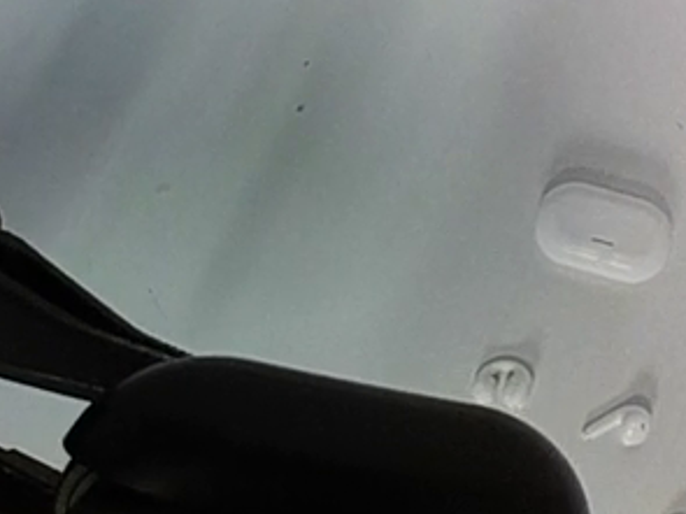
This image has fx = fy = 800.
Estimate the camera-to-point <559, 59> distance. 0.400 meters.
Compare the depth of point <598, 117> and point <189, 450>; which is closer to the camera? Point <189, 450>.
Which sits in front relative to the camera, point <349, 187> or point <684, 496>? Point <684, 496>.
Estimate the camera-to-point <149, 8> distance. 0.457 meters.
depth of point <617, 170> 0.383 meters.
